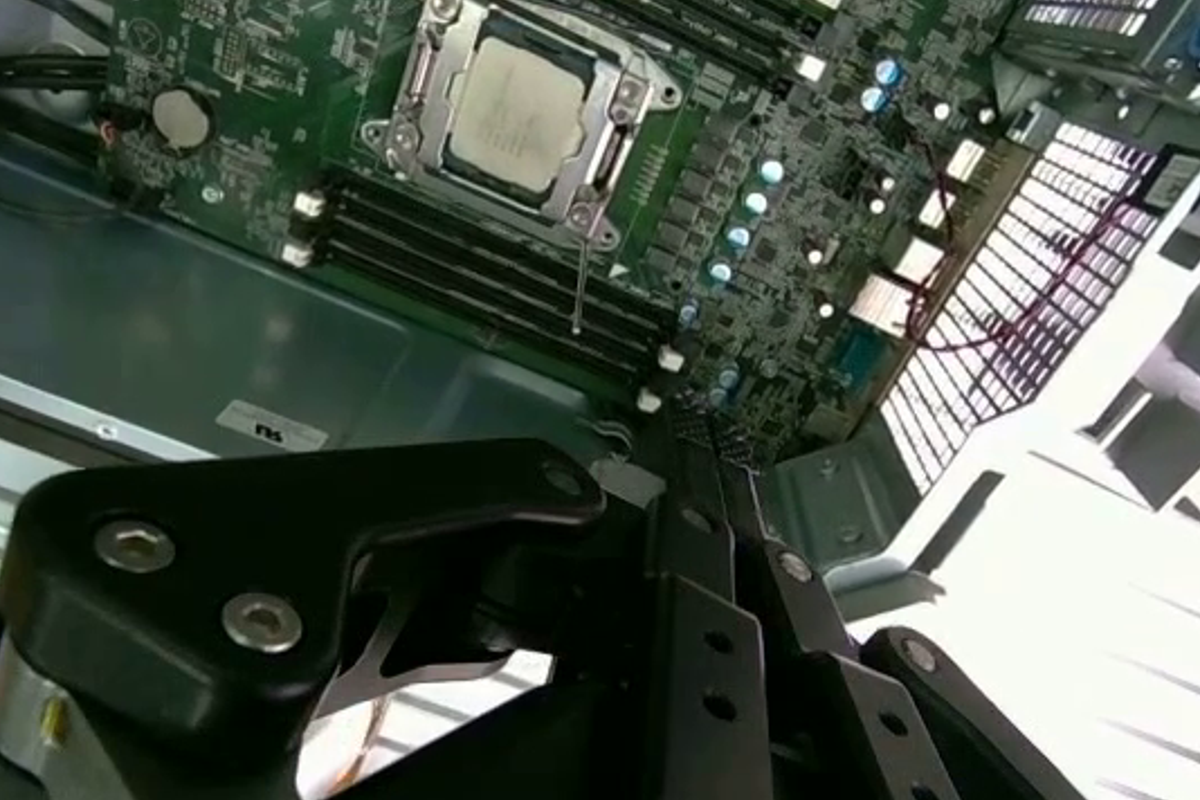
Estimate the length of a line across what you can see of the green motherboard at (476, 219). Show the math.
True size ≈ 28.4 cm
Endpoints: (176, 219), (915, 219)
Size in pixels = 915 − 176 = 739 px
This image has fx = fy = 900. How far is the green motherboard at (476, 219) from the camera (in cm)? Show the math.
Distance = focal length × true size ÷ size in pixels = 900 × 28.4 ÷ 739 = 34.6 cm
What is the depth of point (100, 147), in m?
0.334
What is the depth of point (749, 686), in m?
0.088
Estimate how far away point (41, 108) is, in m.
0.343
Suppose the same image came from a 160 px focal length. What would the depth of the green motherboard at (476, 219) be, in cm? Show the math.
Distance = focal length × true size ÷ size in pixels = 160 × 28.4 ÷ 739 = 6.1 cm
